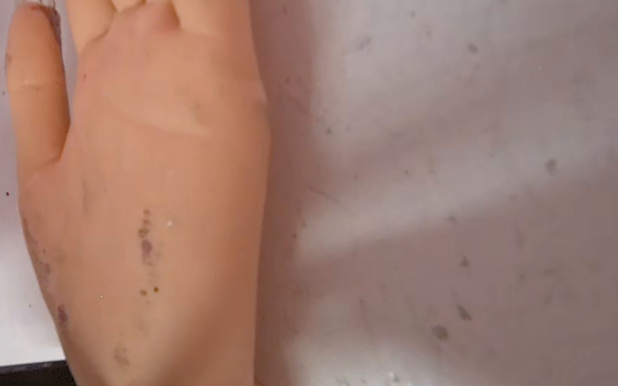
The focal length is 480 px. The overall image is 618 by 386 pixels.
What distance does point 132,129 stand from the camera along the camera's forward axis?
10.2 cm

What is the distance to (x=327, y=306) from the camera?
123mm

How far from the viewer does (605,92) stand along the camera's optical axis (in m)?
0.094

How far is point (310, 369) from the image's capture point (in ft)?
0.420

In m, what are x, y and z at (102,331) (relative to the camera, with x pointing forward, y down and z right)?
(0.109, 0.032, -0.051)

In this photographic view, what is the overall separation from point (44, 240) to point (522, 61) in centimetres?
11.1

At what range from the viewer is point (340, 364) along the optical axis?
123 millimetres

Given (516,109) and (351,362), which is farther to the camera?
(351,362)

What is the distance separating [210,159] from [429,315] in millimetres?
55

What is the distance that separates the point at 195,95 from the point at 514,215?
0.203ft

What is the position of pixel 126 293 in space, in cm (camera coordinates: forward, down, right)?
(10.5, 2.2, -4.2)

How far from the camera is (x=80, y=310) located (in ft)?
0.370

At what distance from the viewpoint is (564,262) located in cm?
9.8

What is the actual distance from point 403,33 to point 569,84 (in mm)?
28

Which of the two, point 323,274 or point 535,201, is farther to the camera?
point 323,274

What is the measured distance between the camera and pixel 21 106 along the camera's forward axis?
12.5cm

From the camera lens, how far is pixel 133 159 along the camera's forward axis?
0.102 metres

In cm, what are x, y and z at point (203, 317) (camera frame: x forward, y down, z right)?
(10.4, 2.6, -2.4)

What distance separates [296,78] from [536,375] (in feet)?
0.237

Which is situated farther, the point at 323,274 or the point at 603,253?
the point at 323,274

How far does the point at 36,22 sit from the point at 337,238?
0.103m
